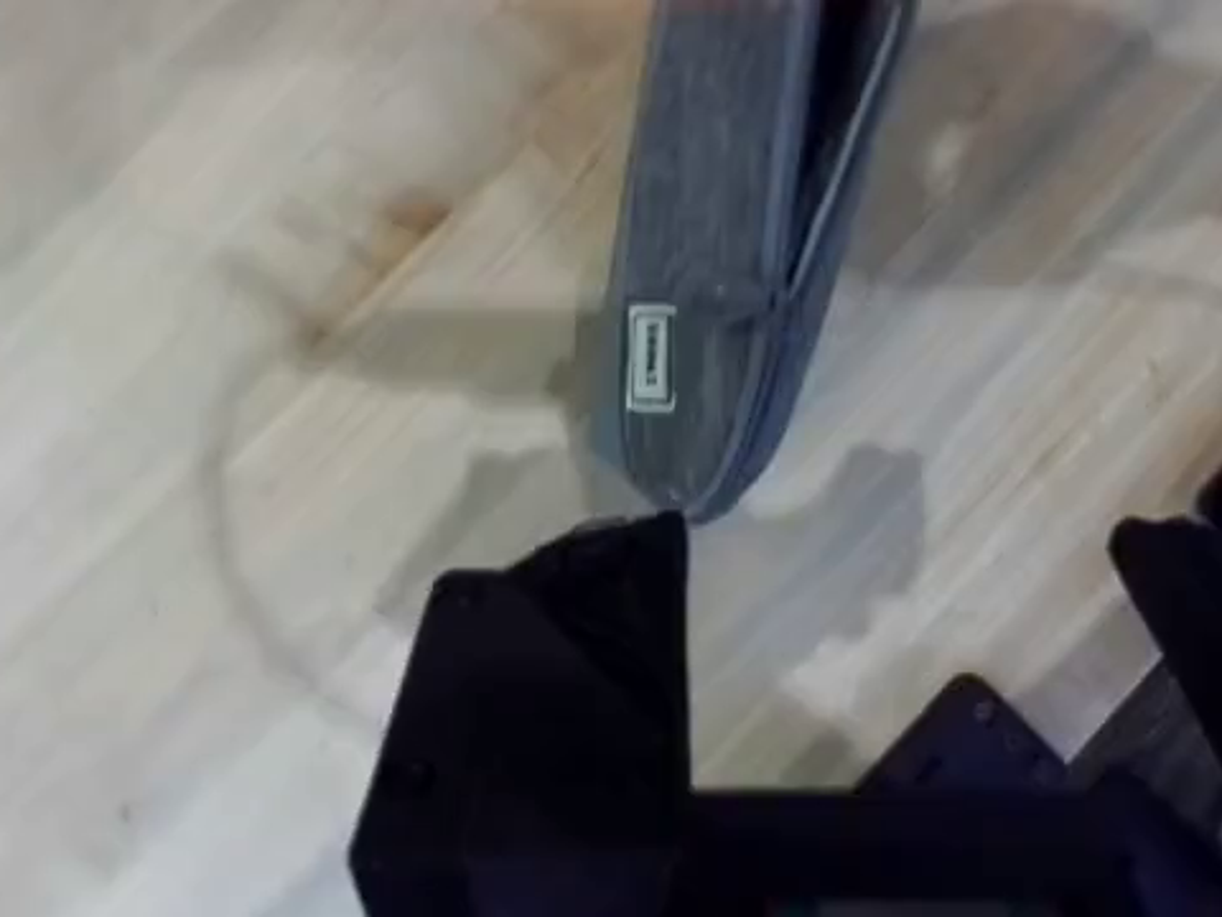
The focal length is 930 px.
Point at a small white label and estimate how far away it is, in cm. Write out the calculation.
Position in the image: (650, 393)
Endpoints: (649, 411), (652, 304)
Size in the image = sqrt((652 - 649)^2 + (411 - 304)^2) = 107 px
Actual size: about 3.7 cm
Distance = focal length * actual size / size in the image = 930 * 3.7 / 107 = 32.2 cm
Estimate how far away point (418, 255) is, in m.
0.35
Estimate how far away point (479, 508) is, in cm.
36.4
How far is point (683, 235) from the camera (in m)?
0.31
